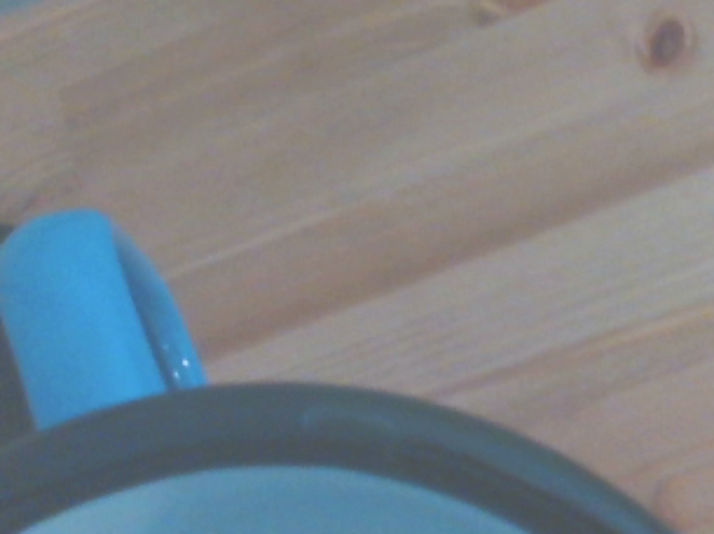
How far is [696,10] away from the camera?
0.48 meters

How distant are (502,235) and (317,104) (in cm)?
8.8

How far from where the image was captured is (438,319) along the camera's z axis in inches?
19.06

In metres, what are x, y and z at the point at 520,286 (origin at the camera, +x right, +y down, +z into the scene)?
(0.055, 0.007, 0.478)

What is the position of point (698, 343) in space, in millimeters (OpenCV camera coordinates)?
(110, 25, 455)

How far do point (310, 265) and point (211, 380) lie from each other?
0.05 metres

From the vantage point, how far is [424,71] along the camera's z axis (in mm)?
509

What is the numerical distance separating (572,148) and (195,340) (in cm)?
15.0

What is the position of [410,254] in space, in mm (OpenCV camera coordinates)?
(19, -4, 493)

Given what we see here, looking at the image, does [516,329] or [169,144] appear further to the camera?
[169,144]

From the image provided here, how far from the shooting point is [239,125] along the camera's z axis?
52.6 cm

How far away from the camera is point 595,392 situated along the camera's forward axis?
1.514 ft

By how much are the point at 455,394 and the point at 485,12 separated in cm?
13.9

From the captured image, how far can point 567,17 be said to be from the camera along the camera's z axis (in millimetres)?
497

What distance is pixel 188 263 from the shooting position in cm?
51.9

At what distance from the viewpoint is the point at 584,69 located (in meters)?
0.49

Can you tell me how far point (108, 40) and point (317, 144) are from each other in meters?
0.10

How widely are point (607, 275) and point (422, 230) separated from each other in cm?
6.7

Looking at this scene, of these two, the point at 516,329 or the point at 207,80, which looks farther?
the point at 207,80

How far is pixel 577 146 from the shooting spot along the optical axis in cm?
48.4
